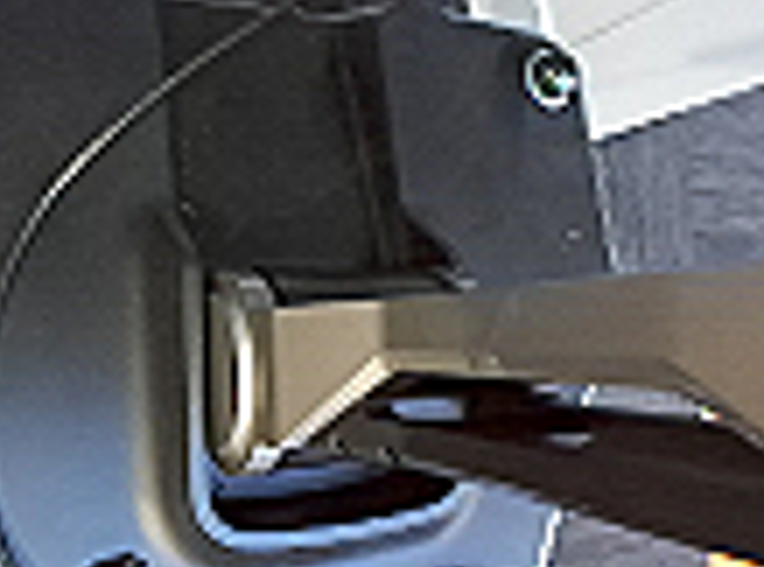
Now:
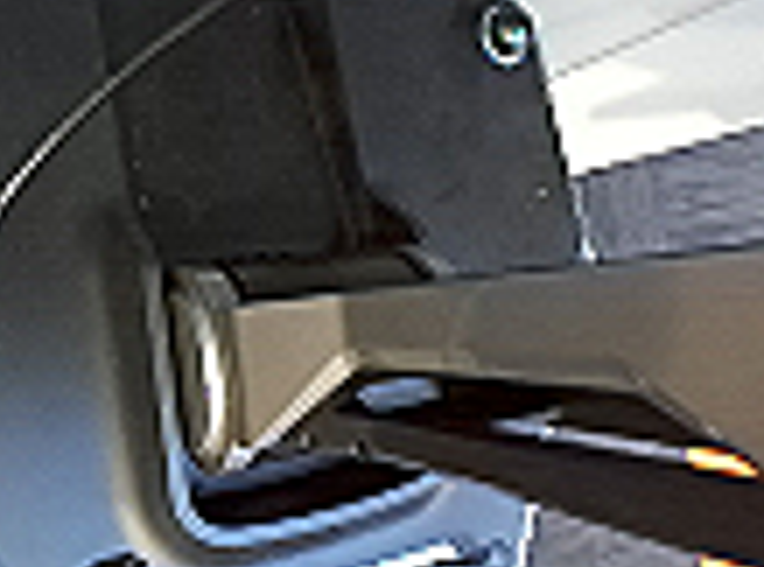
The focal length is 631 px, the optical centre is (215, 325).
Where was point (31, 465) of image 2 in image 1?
[58, 450]
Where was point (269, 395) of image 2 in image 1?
[302, 395]
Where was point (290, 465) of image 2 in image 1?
[312, 476]
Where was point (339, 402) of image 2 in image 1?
[375, 405]
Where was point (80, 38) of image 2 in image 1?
[141, 46]
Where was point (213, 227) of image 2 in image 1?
[252, 238]
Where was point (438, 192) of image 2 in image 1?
[473, 223]
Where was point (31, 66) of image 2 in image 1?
[92, 68]
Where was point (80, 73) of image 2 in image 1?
[136, 78]
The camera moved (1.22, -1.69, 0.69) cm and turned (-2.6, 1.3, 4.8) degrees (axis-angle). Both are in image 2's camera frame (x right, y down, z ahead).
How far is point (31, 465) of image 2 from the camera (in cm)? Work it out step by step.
Same point in image 1: (58, 450)
Lens distortion: small
Without the rotation = (58, 450) rotated by (2.6, -1.3, -4.8) degrees = (54, 434)
Disparity in y = 434 - 465 = -31 px
Pixels from centre = 434 - 325 = 109 px
Depth = (focal length * move down - pixels from centre * move ahead) / disparity = (631 * (-1.69) - 109 * 0.69) / (-31) = (-1066.39 - 75.21) / (-31) = -1141.6 / (-31) = 36.8 cm
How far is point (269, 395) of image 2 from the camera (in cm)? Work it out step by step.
Same point in image 1: (302, 395)
Lens distortion: small
Without the rotation = (302, 395) rotated by (2.6, -1.3, -4.8) degrees = (291, 359)
Disparity in y = 359 - 395 = -36 px
Pixels from centre = 359 - 325 = 34 px
Depth = (focal length * move down - pixels from centre * move ahead) / disparity = (631 * (-1.69) - 34 * 0.69) / (-36) = (-1066.39 - 23.46) / (-36) = -1089.85 / (-36) = 30.3 cm
